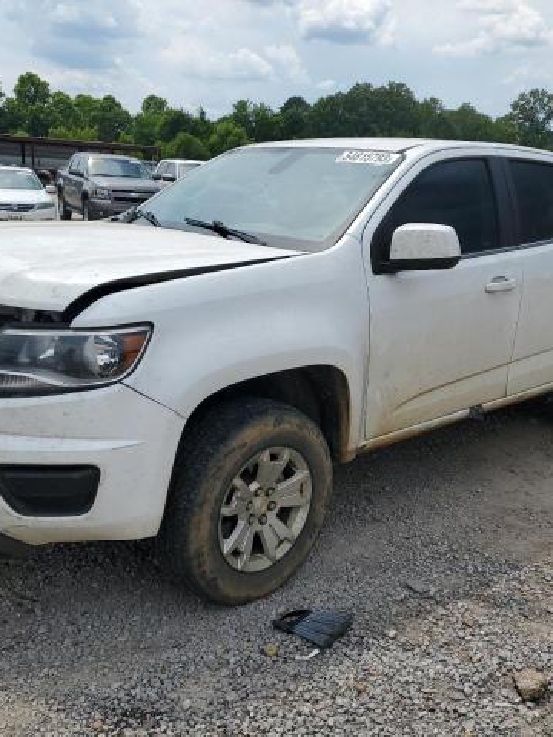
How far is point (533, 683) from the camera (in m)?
2.88
